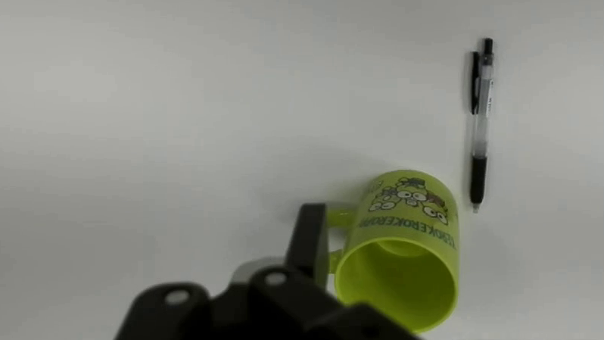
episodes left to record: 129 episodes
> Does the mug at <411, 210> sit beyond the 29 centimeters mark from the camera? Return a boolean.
True
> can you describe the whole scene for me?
a yellow-green mug with cartoon characters printed on it is on a plain pale surface, with its open end facing the camera. a clear and black pen lies to the right of it. part of a dark gripper pokes in from the bottom, close to the mug's handle.
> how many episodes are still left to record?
there are 129 episodes left to record.
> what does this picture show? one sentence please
a robot or hand-held gripper is near a yellow-green mug on a pale surface, with a pen lying nearby.
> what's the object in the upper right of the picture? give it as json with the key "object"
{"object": "pen"}
